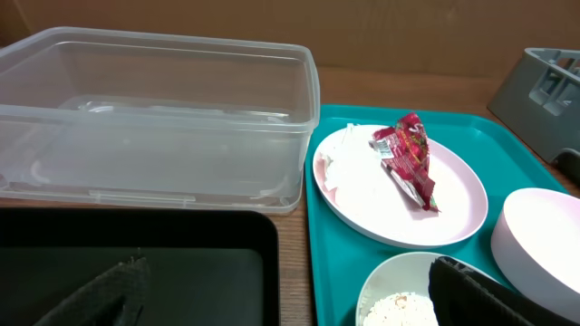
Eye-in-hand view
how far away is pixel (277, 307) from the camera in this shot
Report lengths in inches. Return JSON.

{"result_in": 7.5}

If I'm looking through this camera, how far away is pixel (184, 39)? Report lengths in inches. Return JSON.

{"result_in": 14.2}

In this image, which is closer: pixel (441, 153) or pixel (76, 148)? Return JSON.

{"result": "pixel (76, 148)"}

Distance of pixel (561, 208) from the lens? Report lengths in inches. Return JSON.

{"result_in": 11.0}

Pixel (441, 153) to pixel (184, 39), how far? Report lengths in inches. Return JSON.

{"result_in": 13.7}

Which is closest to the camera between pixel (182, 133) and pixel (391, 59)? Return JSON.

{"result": "pixel (182, 133)"}

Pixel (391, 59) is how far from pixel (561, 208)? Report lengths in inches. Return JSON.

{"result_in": 15.9}

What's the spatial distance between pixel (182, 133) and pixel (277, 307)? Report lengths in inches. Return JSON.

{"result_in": 5.9}

